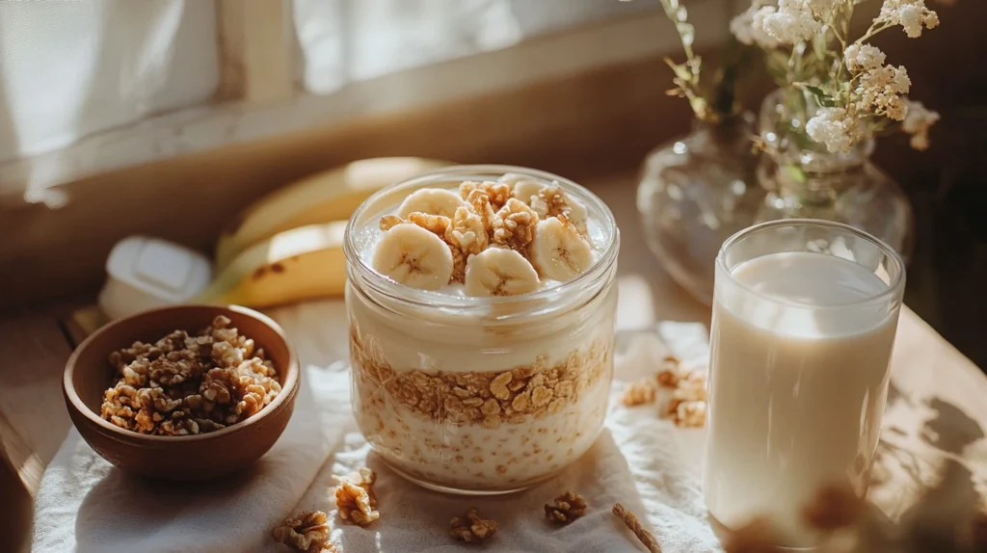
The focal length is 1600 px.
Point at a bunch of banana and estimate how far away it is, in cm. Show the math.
Location: (300, 235)
Opposite edges: (198, 302), (435, 160)
Size in pixels = √((435 − 198)² + (302 − 160)²) = 276 px
Real size ≈ 12.5 cm
Depth = focal length × real size / size in pixels = 1600 × 12.5 / 276 = 72.5 cm
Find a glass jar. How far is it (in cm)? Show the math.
Location: (481, 357)
Opposite edges: (347, 227), (578, 456)
Size in pixels = √((578 − 347)² + (456 − 227)²) = 325 px
Real size ≈ 12.0 cm
Depth = focal length × real size / size in pixels = 1600 × 12.0 / 325 = 59.1 cm
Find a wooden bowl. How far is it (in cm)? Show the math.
Location: (176, 448)
Opposite edges: (66, 396), (293, 398)
Size in pixels = √((293 − 66)² + (398 − 396)²) = 227 px
Real size ≈ 8.5 cm
Depth = focal length × real size / size in pixels = 1600 × 8.5 / 227 = 59.9 cm
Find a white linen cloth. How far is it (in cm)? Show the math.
Location: (408, 509)
Opposite edges: (38, 499), (694, 455)
Size in pixels = √((694 − 38)² + (499 − 455)²) = 657 px
Real size ≈ 25.2 cm
Depth = focal length × real size / size in pixels = 1600 × 25.2 / 657 = 61.4 cm
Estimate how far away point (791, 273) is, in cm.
57.4
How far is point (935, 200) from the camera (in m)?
0.787
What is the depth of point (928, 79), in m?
0.819
